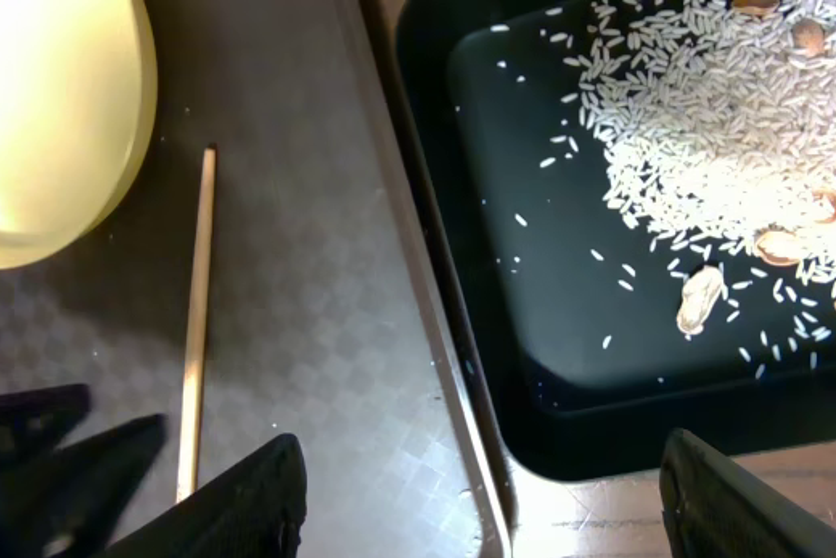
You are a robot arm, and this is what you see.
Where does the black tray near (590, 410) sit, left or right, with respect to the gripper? right
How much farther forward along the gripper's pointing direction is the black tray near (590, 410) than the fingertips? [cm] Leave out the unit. 11.3
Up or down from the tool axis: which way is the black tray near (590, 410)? down
